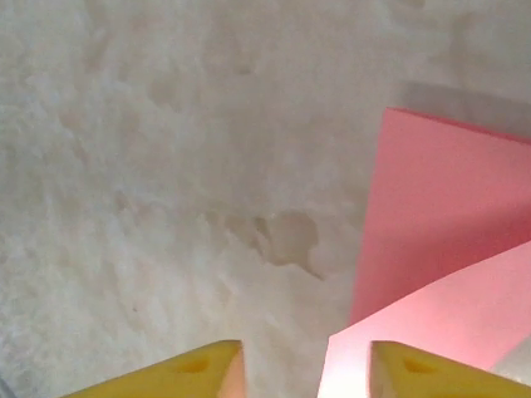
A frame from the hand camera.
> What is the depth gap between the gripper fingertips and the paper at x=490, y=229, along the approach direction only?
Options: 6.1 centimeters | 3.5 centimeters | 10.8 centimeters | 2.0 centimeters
6.1 centimeters
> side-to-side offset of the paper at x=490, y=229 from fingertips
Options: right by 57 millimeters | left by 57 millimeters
right by 57 millimeters
